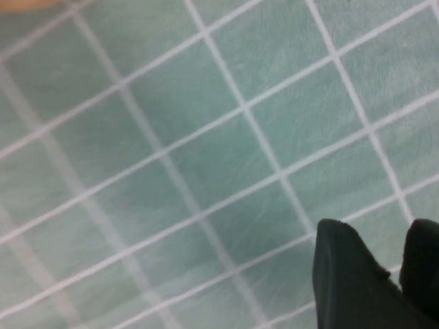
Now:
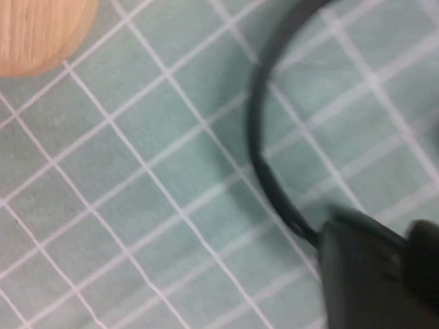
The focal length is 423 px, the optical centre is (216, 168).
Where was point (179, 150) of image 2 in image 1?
[206, 138]
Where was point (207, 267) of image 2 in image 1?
[221, 282]
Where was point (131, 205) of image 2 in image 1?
[133, 199]
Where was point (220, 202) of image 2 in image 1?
[250, 209]
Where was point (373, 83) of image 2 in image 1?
out of view
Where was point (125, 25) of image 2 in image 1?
out of view
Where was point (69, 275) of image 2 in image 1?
[46, 272]
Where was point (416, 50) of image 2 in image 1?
out of view
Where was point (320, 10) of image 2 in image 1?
out of view
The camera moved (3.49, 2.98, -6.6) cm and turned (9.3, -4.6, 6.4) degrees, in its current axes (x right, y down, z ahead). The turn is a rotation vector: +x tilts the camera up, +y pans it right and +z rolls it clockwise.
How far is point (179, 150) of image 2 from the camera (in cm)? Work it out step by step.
Same point in image 1: (206, 138)
Lens distortion: small
Without the rotation = (206, 138) rotated by (-9.3, 4.6, -6.4) degrees = (241, 206)
Shift in x = 241 - 179 = 62 px
Pixels from centre = 241 - 216 = 25 px
Depth = (focal length * move right - pixels from centre * move ahead) / shift = (423 * 3.49 - 25 * (-6.6)) / 62 = (1476.27 - (-165)) / 62 = 1641.27 / 62 = 26.5 cm
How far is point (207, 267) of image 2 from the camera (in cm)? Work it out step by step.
Same point in image 1: (221, 282)
Lens distortion: small
Without the rotation = (221, 282) rotated by (-9.3, 4.6, -6.4) degrees = (274, 357)
Shift in y = 357 - 267 = 90 px
Pixels from centre = 357 - 168 = 189 px
Depth = (focal length * move down - pixels from centre * move ahead) / shift = (423 * 2.98 - 189 * (-6.6)) / 90 = (1260.54 - (-1247.4)) / 90 = 2507.94 / 90 = 27.9 cm
